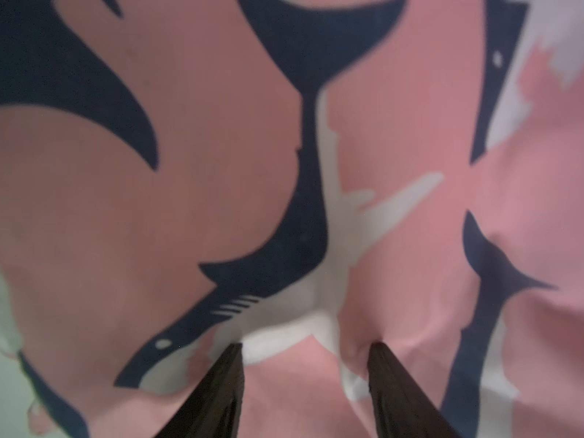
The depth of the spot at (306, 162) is 8.6 cm.
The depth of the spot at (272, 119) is 8.2 cm.
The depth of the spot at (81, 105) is 7.8 cm.
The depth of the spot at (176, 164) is 8.6 cm.
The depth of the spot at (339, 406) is 10.5 cm.
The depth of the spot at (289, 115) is 8.1 cm.
